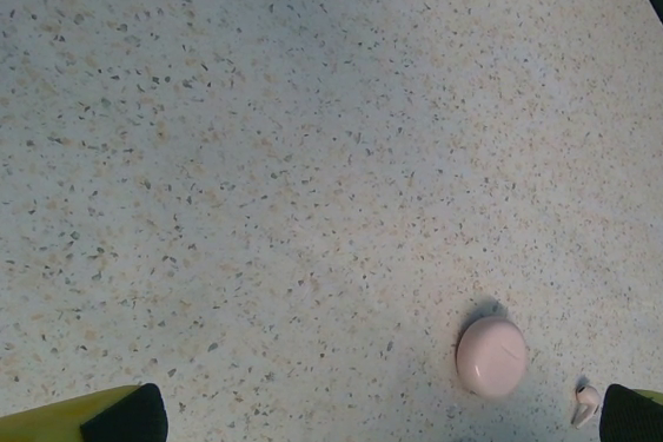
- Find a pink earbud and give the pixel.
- (585, 404)
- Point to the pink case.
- (490, 357)
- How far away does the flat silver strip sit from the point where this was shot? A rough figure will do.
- no flat silver strip in view
